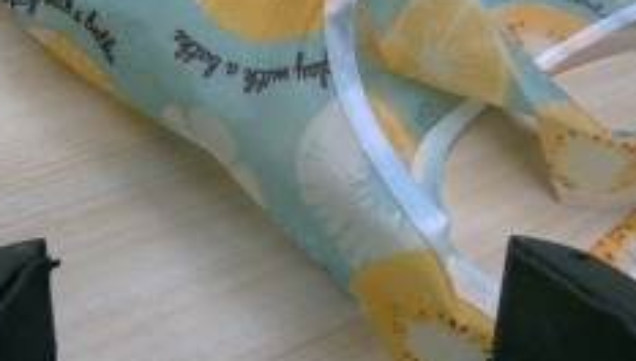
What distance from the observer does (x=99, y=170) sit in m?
0.14

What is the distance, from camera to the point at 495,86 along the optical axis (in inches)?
7.17

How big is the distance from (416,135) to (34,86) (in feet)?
0.36

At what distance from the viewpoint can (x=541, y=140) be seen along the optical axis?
0.19 metres

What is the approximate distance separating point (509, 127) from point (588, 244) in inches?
1.67

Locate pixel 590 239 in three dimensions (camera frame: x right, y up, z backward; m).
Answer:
(0.076, -0.017, -0.179)

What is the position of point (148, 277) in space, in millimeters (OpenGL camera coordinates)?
(-39, -22, -131)

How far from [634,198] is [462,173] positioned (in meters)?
0.06

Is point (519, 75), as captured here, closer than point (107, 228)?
No

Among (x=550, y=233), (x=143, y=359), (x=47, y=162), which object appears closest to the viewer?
(x=143, y=359)

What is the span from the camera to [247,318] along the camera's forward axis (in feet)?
0.43

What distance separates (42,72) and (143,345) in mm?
85

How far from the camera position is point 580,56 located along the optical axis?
0.23m

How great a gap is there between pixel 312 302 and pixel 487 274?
4.8 cm

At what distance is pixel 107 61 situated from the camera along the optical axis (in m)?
0.15

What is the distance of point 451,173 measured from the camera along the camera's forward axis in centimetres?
17.8

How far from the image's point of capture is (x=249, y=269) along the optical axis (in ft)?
0.46

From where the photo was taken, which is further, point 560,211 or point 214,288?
point 560,211

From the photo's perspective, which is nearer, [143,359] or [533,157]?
[143,359]

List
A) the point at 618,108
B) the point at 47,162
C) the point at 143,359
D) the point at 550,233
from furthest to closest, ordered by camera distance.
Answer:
1. the point at 618,108
2. the point at 550,233
3. the point at 47,162
4. the point at 143,359

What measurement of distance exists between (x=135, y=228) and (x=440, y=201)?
83 millimetres

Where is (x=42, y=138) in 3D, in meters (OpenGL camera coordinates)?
(-0.072, 0.011, -0.146)

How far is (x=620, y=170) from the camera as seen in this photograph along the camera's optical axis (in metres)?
0.19
